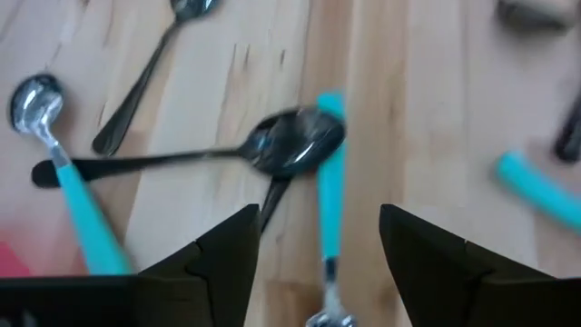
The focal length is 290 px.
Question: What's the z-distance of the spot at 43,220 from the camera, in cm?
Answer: 19cm

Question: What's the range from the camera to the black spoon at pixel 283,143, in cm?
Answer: 18cm

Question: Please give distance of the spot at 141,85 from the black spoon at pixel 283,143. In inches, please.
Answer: 5in

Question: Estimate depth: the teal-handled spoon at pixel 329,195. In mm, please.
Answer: 187mm

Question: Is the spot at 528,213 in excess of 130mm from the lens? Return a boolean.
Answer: True

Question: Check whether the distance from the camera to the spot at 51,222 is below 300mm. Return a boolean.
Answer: True

